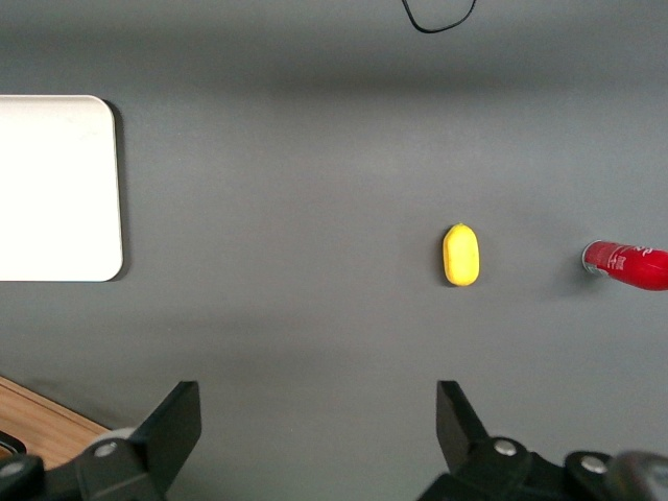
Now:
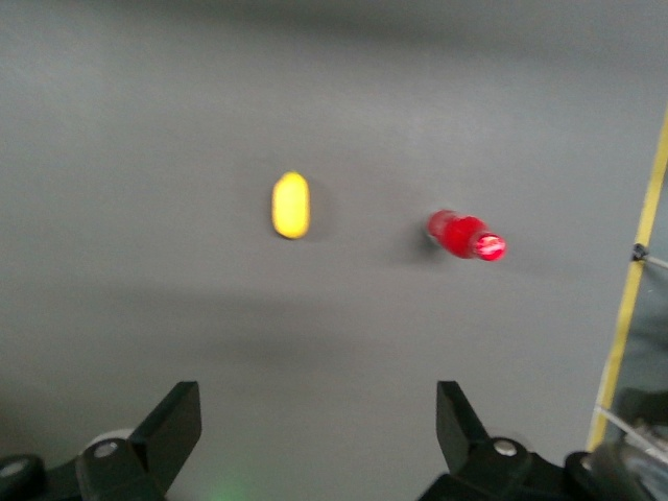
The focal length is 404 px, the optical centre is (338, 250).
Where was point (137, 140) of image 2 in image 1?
[307, 208]
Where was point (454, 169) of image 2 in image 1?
[606, 203]
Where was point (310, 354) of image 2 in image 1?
[478, 392]
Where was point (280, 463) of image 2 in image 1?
out of view
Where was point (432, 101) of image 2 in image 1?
[581, 142]
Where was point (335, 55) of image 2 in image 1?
[487, 111]
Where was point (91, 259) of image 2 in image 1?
[268, 322]
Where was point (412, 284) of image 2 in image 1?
[573, 315]
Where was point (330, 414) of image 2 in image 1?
hidden
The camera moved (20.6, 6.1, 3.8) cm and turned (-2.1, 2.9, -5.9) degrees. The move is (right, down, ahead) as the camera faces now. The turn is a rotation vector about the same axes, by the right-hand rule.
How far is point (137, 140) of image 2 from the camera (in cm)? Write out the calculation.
In image 1: (307, 208)
Lens distortion: small
Without the rotation = (307, 208) rotated by (2.1, -2.9, 5.9) degrees = (291, 189)
Shift in x = 291 - 137 = 154 px
Pixels from centre = 291 - 338 = -47 px
Depth = (focal length * move right - pixels from centre * move ahead) / shift = (404 * 20.6 - (-47) * 3.8) / 154 = (8322.4 - (-178.6)) / 154 = 8501 / 154 = 55.2 cm
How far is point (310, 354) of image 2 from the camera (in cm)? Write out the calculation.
In image 1: (478, 392)
Lens distortion: small
Without the rotation = (478, 392) rotated by (2.1, -2.9, 5.9) degrees = (440, 386)
Shift in x = 440 - 310 = 130 px
Pixels from centre = 440 - 338 = 102 px
Depth = (focal length * move right - pixels from centre * move ahead) / shift = (404 * 20.6 - 102 * 3.8) / 130 = (8322.4 - 387.6) / 130 = 7934.8 / 130 = 61.0 cm
